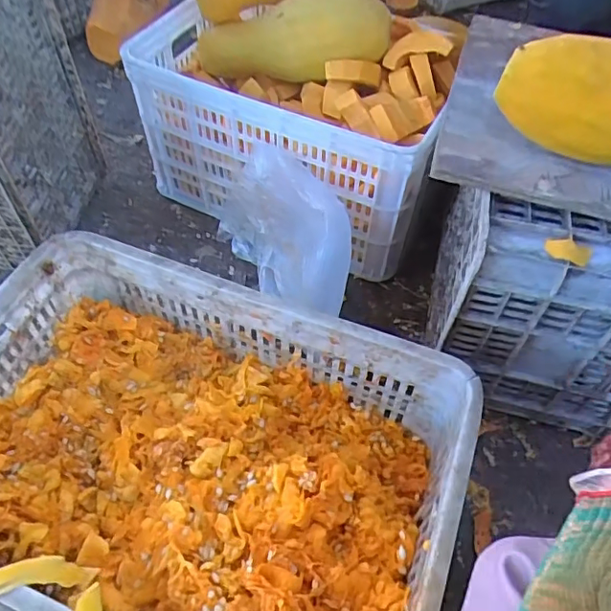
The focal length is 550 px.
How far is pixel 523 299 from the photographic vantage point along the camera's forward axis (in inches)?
24.56

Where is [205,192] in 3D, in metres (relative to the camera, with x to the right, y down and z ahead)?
(-0.189, -0.214, 1.029)

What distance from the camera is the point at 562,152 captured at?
612 millimetres

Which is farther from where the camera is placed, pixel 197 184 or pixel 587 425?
pixel 197 184

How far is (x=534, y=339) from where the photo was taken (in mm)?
668

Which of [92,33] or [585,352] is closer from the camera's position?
[585,352]

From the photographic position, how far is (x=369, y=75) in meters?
0.916

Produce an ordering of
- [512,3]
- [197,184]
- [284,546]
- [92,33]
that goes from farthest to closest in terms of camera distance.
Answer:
[512,3] → [92,33] → [197,184] → [284,546]

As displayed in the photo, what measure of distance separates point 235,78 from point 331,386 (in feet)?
2.180

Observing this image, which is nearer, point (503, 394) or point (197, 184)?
point (503, 394)

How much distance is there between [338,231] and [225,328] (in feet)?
0.984

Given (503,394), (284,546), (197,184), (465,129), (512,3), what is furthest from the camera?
(512,3)

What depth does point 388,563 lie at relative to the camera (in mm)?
530

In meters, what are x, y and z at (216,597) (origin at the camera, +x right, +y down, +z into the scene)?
(-0.076, 0.251, 0.469)

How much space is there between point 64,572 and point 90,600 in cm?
5.6

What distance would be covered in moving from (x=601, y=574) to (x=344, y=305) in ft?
2.390

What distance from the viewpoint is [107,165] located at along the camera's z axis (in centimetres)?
108.3

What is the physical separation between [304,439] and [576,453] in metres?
0.434

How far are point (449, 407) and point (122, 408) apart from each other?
14.83 inches

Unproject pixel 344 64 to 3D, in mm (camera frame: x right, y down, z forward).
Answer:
(63, -390, 883)

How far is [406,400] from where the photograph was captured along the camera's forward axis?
637 mm

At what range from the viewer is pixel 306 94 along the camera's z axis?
931 millimetres

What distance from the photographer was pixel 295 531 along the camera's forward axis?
52.1 centimetres
